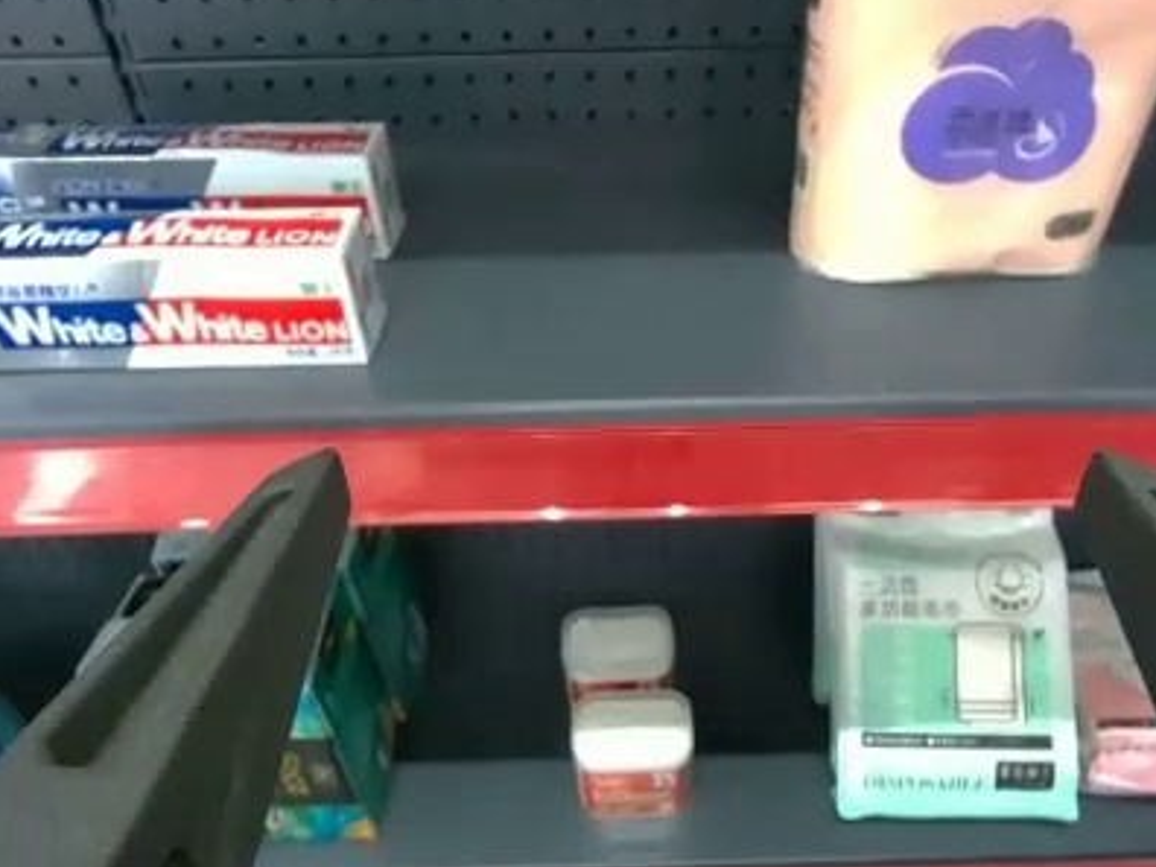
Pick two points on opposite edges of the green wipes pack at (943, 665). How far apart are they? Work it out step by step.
Actual span ≈ 18.3 cm
Edges: (818, 665), (1069, 665)
Span in the image = 1069 - 818 = 251 px
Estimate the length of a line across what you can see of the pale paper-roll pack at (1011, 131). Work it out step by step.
Actual span ≈ 15.1 cm
Edges: (801, 131), (1142, 131)
Span in the image = 1142 - 801 = 341 px
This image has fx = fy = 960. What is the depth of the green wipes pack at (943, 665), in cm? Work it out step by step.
Distance = focal length · actual span / span in the image = 960 · 18.3 / 251 = 70.0 cm
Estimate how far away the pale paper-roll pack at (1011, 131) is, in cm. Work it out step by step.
Distance = focal length · actual span / span in the image = 960 · 15.1 / 341 = 42.5 cm
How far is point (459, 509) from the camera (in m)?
0.408
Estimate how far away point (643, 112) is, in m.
0.619
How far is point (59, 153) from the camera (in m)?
0.484
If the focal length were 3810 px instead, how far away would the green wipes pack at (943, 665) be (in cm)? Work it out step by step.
Distance = focal length · actual span / span in the image = 3810 · 18.3 / 251 = 277.8 cm
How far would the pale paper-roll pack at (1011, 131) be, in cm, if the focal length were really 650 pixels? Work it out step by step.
Distance = focal length · actual span / span in the image = 650 · 15.1 / 341 = 28.8 cm
